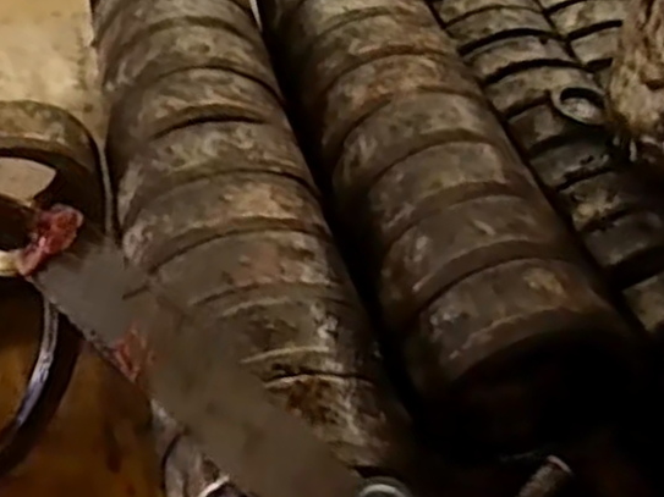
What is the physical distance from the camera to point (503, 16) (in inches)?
51.85

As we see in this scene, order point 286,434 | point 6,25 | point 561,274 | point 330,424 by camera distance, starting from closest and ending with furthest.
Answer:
point 286,434 < point 330,424 < point 561,274 < point 6,25

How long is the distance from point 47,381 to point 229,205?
19.88 inches

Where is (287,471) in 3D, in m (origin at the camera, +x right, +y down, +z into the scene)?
(-0.017, 0.087, 0.372)

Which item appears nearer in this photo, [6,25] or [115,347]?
[115,347]

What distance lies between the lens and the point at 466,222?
94.0 cm

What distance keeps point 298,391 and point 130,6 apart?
659 millimetres

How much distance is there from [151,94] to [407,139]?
0.988ft

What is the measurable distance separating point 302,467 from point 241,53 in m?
0.863

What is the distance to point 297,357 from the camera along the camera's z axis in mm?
824

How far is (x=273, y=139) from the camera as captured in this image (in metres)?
1.061

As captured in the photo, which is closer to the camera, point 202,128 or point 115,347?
point 115,347

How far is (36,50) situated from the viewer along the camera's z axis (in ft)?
5.085

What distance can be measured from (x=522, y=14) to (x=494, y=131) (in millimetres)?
306

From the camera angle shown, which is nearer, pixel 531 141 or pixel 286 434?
pixel 286 434

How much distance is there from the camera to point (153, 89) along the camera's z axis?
110.3 cm

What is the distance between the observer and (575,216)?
1068 millimetres

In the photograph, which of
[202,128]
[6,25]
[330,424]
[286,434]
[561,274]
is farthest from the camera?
[6,25]

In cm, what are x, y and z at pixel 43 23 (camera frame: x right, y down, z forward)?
(-48.3, -37.8, 160.1)

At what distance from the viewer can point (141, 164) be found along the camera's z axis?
3.435 ft

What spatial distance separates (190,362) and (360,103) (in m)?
0.754

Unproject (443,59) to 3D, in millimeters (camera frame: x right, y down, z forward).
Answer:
(137, -234, 1157)

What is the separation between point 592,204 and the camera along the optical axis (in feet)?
3.509
